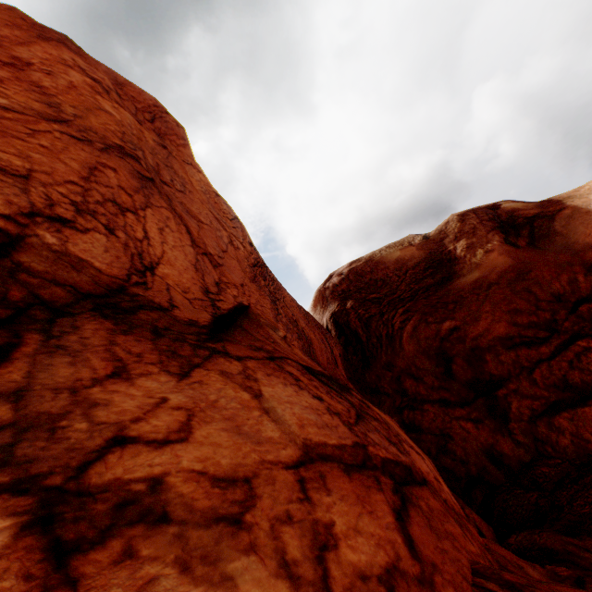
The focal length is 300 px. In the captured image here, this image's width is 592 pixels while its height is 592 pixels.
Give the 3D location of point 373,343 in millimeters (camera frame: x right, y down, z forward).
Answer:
(3276, 2021, 12555)

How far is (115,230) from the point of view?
4.42 metres

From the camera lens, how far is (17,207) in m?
3.37

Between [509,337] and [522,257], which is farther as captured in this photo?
[522,257]

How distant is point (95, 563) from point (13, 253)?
316 cm

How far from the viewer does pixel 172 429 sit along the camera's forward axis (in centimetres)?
225

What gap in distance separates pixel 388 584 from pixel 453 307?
35.6ft

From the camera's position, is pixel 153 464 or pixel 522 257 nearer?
pixel 153 464

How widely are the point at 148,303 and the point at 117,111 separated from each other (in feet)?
17.9

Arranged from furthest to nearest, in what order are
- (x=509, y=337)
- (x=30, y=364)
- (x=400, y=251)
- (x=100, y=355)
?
(x=400, y=251) > (x=509, y=337) > (x=100, y=355) > (x=30, y=364)

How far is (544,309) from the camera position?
30.5ft

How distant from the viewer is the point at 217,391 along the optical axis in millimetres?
2926

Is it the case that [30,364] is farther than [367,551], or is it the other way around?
[30,364]

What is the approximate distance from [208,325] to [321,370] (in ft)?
7.74

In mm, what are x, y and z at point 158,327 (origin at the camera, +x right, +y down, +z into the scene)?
(-1746, 406, 3762)

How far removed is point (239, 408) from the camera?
2.79 m

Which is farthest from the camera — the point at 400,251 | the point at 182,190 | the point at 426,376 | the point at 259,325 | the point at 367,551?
the point at 400,251

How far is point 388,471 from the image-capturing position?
3.00 metres

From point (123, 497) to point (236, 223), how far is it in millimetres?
8913

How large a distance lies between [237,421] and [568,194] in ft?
48.9

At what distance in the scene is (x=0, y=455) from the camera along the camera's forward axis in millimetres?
1633

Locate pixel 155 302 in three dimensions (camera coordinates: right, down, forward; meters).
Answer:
(-2.01, 0.09, 4.24)

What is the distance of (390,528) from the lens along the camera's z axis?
2184mm
